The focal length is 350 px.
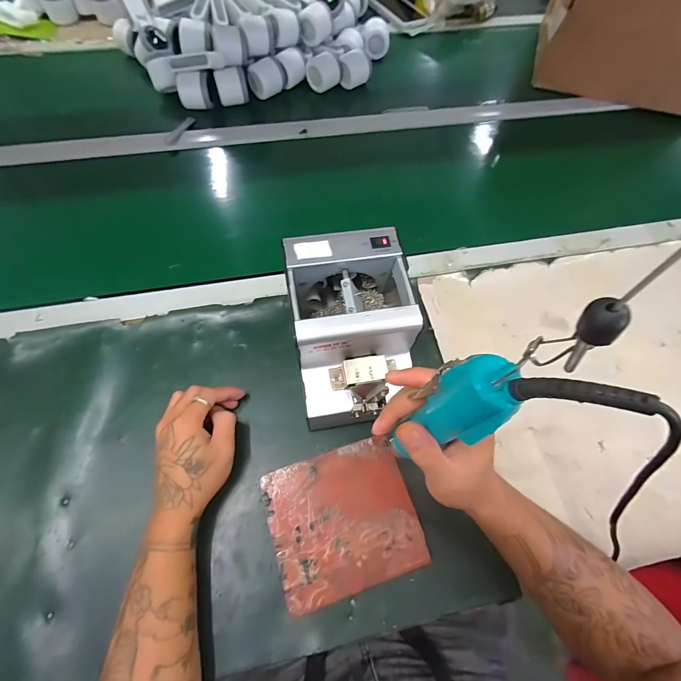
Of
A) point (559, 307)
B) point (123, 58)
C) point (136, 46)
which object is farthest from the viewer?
point (123, 58)

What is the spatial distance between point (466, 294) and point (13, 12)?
1.129 metres

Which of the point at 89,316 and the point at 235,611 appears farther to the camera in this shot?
the point at 89,316

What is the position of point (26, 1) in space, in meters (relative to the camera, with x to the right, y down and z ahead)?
(-0.701, -0.756, 0.774)

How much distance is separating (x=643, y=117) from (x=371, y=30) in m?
0.672

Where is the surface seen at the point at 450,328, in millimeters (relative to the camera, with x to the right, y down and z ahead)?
(155, -17, 490)

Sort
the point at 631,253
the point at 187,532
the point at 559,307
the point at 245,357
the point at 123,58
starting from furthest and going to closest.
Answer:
the point at 123,58 > the point at 631,253 > the point at 559,307 > the point at 245,357 > the point at 187,532

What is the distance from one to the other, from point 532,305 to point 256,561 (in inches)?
19.34

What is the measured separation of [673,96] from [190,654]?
1222 millimetres

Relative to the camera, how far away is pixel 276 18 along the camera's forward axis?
658 millimetres

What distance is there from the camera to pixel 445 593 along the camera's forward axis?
1.195 feet

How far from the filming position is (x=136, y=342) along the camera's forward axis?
45.8 centimetres

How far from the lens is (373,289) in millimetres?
423

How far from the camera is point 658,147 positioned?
87.6 cm

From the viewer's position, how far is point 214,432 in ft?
1.224

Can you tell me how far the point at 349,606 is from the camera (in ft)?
1.165

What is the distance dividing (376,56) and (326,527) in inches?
37.21

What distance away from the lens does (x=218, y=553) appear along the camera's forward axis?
14.52 inches

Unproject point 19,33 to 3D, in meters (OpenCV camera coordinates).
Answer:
(-0.696, -0.665, 0.754)

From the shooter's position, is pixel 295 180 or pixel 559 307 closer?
pixel 559 307

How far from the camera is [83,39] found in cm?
77.7

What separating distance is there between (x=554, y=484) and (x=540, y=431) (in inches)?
2.42

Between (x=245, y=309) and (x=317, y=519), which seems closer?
(x=317, y=519)
